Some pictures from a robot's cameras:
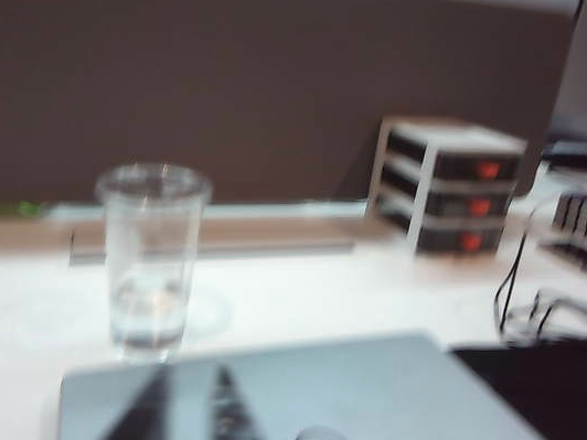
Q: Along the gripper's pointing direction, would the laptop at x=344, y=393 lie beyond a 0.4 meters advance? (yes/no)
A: No
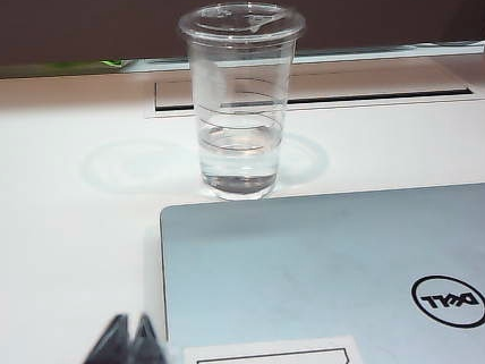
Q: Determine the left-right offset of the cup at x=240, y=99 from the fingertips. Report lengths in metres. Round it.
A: 0.05 right
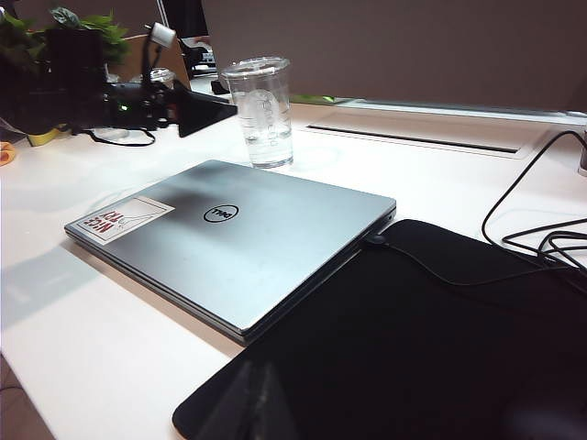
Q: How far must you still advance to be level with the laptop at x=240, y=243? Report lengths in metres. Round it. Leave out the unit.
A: 0.28
